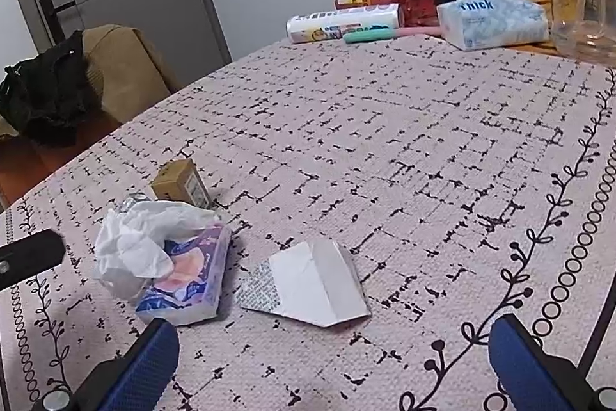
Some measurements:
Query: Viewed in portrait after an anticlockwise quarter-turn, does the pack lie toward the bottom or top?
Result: bottom
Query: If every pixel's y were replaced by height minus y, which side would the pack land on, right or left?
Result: left
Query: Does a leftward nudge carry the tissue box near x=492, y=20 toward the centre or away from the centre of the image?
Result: toward the centre
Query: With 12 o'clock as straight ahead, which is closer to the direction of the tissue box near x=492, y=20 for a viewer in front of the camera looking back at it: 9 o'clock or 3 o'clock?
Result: 9 o'clock
